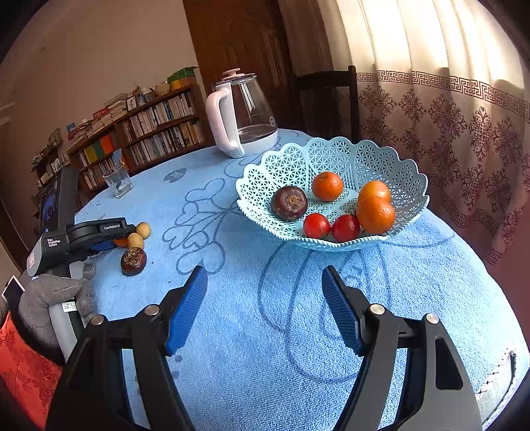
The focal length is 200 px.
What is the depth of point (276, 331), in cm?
13.9
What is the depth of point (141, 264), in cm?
21.7
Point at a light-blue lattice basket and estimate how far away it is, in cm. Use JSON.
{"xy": [331, 159], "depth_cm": 28.9}
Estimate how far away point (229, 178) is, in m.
0.361
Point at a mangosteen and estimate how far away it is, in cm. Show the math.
Location: (288, 202)
Opposite edges: (271, 200), (307, 206)
Apparent size = √((307 − 271)² + (206 − 200)²) = 36 px
Actual size ≈ 4.2 cm
Distance from the camera = focal length × actual size ÷ apparent size = 200 × 4.2 ÷ 36 = 23.3 cm
